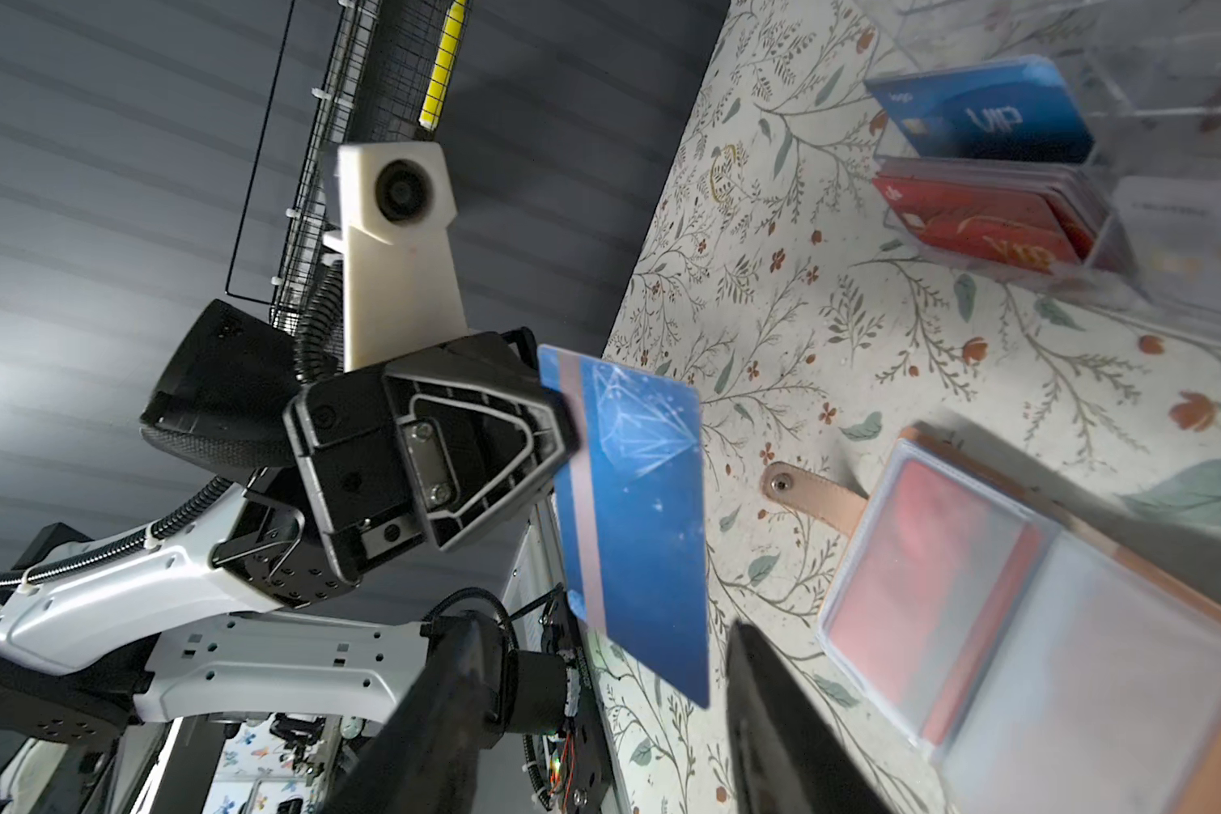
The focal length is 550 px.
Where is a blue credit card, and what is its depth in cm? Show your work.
Position in the image: (631, 481)
Opposite edges: (618, 365), (645, 665)
Span in the image = sqrt((645 - 618)**2 + (665 - 365)**2) = 301 px
Real span ~ 8.1 cm
Depth = focal length * real span / span in the image = 550 * 8.1 / 301 = 14.8 cm
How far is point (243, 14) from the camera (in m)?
0.550
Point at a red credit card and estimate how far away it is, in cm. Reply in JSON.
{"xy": [982, 222], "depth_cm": 22.1}
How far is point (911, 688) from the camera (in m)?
0.209
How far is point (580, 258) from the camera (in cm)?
71.1
